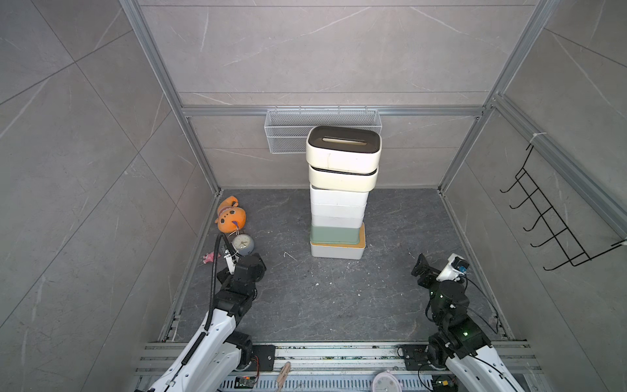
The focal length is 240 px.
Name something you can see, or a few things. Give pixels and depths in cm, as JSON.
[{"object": "green tissue box", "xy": [319, 235], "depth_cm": 89.4}, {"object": "grey lid white tissue box", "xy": [318, 196], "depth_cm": 72.6}, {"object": "large bamboo lid tissue box", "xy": [334, 251], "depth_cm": 92.1}, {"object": "small bamboo lid tissue box", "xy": [318, 221], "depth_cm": 82.9}, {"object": "front bamboo lid tissue box", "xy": [352, 211], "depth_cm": 77.5}, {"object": "orange plush toy", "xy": [231, 217], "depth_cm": 100.0}]
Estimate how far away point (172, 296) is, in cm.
90.5
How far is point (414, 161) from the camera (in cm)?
115.3
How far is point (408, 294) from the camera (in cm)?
88.8
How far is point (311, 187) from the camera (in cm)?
71.7
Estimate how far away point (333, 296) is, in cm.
88.2
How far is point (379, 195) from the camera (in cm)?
120.0
